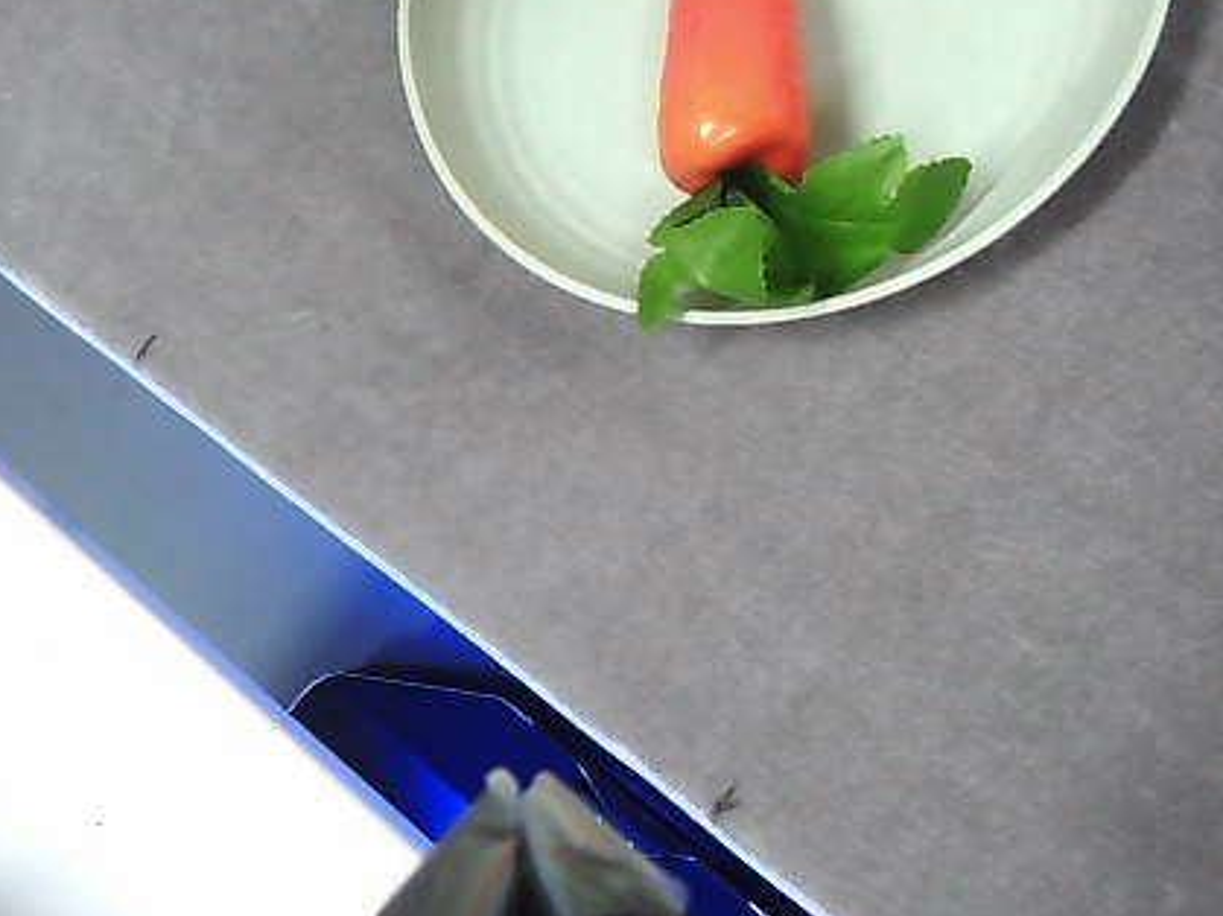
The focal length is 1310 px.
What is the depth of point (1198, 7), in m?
0.340
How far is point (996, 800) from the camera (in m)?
0.315
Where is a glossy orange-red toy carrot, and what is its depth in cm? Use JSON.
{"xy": [731, 100], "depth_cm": 32.4}
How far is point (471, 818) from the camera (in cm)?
12.1
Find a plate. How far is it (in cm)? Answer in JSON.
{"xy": [985, 7], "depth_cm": 35.1}
